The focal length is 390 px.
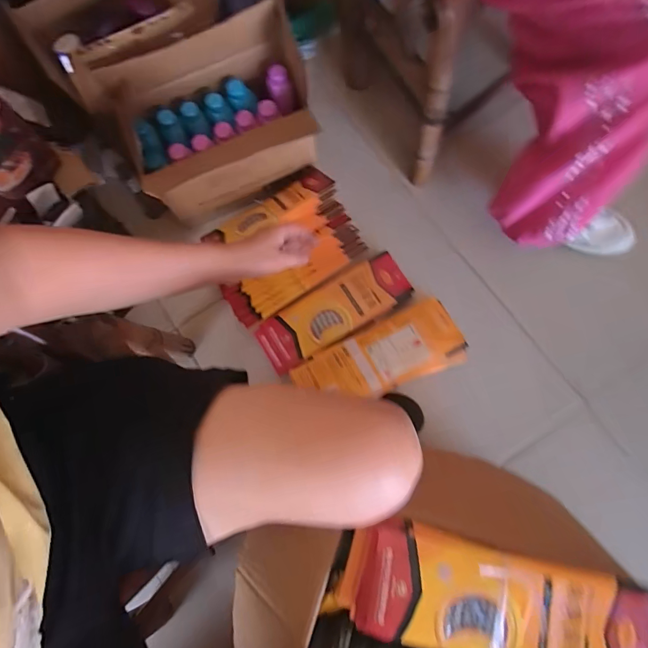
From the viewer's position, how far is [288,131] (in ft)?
2.160

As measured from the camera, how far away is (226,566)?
77.8cm

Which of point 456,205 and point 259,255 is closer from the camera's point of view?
point 259,255

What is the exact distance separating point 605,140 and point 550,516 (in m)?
0.496

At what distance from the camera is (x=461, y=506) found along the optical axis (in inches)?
20.59

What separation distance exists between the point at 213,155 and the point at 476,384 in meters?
0.673

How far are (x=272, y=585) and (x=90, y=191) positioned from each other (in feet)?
2.863

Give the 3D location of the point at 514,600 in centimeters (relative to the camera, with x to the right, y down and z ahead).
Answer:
(20.1, 29.2, 41.5)

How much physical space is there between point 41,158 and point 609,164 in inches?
32.26

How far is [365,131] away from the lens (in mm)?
1037

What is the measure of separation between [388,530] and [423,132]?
0.727 meters

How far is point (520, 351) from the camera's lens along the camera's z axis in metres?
0.817

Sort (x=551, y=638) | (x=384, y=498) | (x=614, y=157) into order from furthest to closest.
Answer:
(x=614, y=157)
(x=551, y=638)
(x=384, y=498)

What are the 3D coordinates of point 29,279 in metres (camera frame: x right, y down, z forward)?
(-0.237, -0.036, 0.316)

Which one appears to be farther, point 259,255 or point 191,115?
point 191,115

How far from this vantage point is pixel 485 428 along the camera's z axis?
31.48 inches

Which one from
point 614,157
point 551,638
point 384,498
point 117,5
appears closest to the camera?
point 384,498

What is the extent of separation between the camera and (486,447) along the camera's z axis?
2.570 ft

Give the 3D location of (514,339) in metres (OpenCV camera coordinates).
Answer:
(0.396, 0.032, 0.824)

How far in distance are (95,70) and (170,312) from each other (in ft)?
1.450

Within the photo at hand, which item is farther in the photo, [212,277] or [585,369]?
[585,369]

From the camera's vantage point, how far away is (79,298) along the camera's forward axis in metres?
0.350

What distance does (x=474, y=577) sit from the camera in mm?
419
